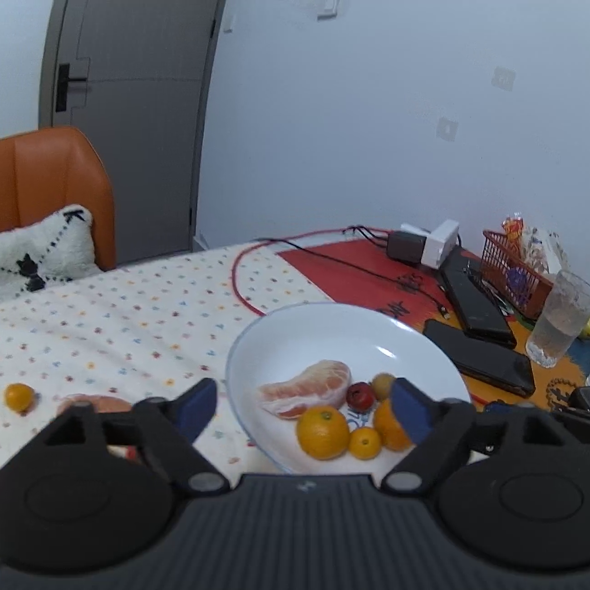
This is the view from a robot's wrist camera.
To move the red basket located at (517, 281) farther from the frame's centre, would a left or right pan of the camera help? Answer: left
Which way should the camera turn, right or left, for the red basket located at (517, 281) to leave the frame before whatever is at the centre of the current view does? Answer: left
